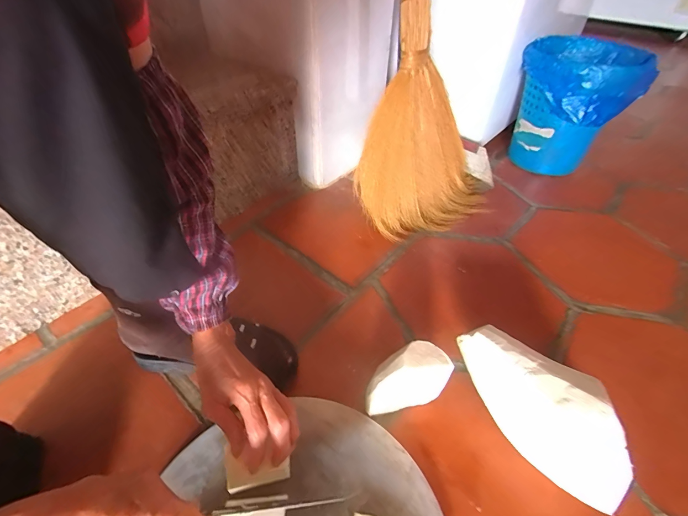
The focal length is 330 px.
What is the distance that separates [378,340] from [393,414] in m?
0.101

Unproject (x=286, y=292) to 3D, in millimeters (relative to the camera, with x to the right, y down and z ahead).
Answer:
(-96, 57, 557)

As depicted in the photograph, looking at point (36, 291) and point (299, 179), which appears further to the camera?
point (299, 179)

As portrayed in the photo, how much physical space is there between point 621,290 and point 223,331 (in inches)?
28.11

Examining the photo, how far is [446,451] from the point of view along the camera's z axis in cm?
38.2

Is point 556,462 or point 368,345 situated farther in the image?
point 368,345

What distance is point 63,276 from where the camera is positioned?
477mm

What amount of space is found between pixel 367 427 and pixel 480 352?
159 millimetres

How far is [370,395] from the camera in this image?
39.6 centimetres

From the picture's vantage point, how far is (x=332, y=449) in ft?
1.246

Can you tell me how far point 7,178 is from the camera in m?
0.180

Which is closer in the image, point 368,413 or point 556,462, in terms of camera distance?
point 556,462

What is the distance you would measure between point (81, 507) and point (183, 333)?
17.3 centimetres

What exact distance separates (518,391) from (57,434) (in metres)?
0.547

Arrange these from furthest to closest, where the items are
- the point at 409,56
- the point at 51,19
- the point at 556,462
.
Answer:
the point at 409,56 → the point at 556,462 → the point at 51,19

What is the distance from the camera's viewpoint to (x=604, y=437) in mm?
302

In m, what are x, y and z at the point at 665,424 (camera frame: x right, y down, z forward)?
(0.395, 0.204, 0.412)

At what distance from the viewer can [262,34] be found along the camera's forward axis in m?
0.588

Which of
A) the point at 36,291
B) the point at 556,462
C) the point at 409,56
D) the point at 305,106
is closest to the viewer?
the point at 556,462

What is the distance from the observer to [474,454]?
381 millimetres

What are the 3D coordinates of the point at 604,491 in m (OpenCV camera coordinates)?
(0.235, 0.211, 0.303)

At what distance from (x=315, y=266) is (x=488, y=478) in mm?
380

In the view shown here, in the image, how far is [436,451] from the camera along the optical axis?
0.383 meters
